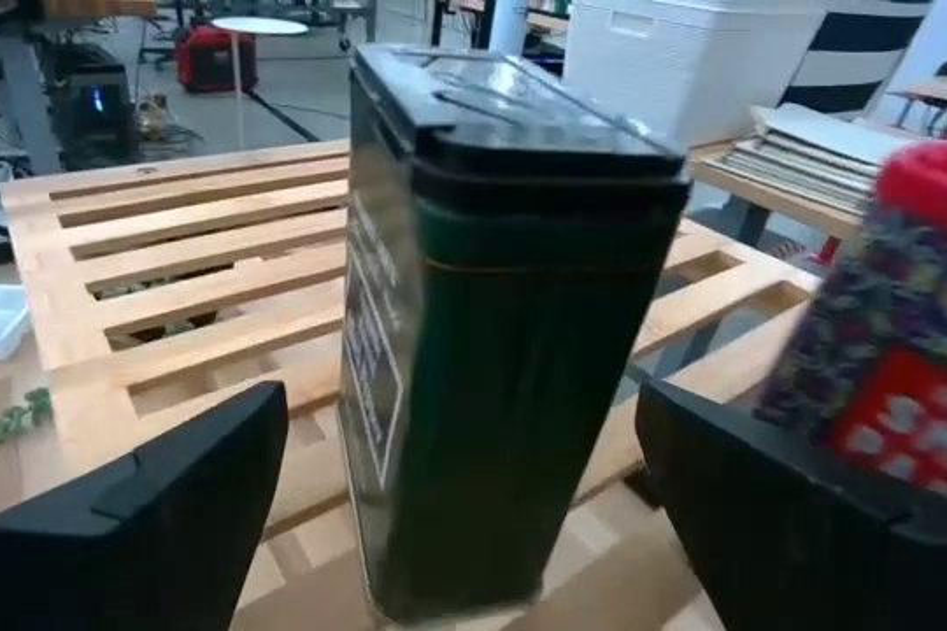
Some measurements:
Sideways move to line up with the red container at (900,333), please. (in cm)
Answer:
4.9 centimeters right.
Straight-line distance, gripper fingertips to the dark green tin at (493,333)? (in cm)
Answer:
5.0 centimeters.
